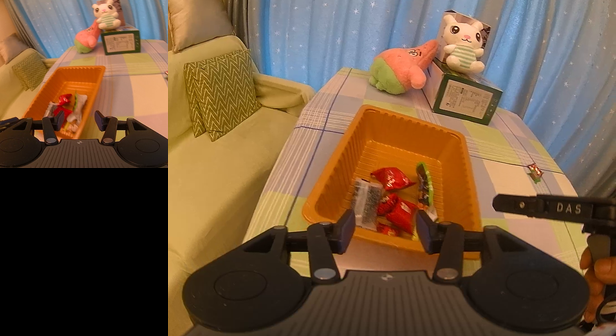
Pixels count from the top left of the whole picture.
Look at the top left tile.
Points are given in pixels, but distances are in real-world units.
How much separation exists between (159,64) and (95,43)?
1.149 feet

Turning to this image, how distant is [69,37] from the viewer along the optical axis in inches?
38.25

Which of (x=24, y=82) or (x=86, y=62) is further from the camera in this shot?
(x=24, y=82)

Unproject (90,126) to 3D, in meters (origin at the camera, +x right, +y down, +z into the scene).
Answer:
(0.019, 0.119, 0.253)

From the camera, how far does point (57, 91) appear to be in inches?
15.37

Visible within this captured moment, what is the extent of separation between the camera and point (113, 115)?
256 millimetres

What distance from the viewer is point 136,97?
0.903ft

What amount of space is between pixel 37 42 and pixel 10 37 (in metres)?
0.482

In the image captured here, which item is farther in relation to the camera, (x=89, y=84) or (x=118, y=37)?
(x=118, y=37)

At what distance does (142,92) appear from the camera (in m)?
0.278

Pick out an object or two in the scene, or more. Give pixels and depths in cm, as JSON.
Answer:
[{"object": "white wrapper", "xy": [80, 104], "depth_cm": 29.0}]

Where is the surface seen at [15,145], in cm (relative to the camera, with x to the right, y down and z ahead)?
(-4.2, 3.8, 4.0)

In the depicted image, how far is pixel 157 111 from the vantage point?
21.4cm

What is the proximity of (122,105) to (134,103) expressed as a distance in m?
0.041

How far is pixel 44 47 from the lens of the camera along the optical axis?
126.9cm

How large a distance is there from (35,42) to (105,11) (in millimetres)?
1194

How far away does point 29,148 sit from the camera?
41 mm

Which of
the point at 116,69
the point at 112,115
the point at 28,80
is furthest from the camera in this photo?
the point at 28,80
